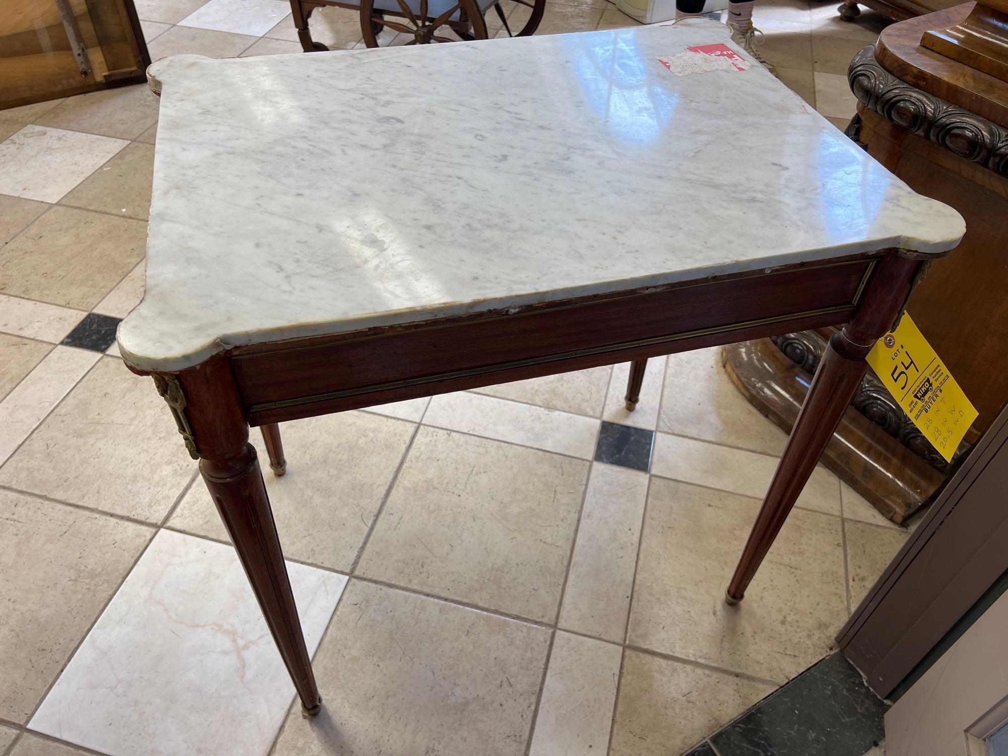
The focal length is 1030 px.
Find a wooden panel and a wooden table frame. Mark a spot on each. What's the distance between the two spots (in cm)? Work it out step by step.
Wooden panel: pixel (549, 334), depth ≈ 91.9 cm
Wooden table frame: pixel (515, 358), depth ≈ 93.4 cm
Difference across the image ≈ 3.7 cm
Depth difference = 93.4 - 91.9 = 1.5 cm
Total distance = √(difference across the image² + depth difference²) = √(3.7² + 1.5²) = 4.0 cm
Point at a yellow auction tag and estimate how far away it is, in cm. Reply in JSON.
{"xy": [922, 386], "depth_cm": 105.4}
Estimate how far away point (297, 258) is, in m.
0.88
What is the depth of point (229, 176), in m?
0.97
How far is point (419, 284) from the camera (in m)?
0.86
